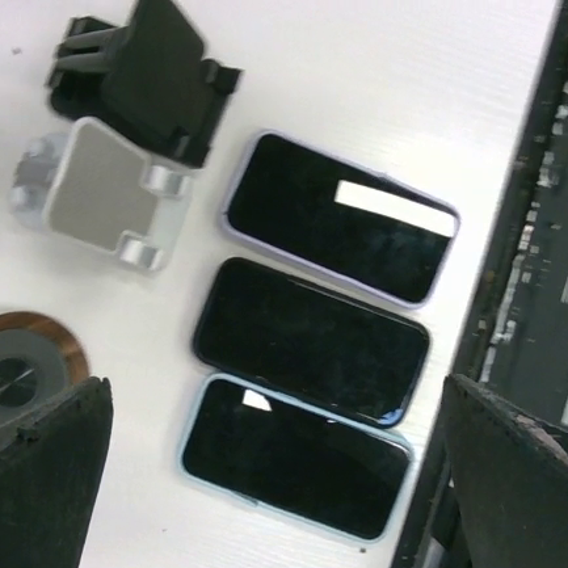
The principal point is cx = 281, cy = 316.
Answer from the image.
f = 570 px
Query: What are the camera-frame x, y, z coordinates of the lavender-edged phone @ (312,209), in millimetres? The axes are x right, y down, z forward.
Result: (21, -71, 376)
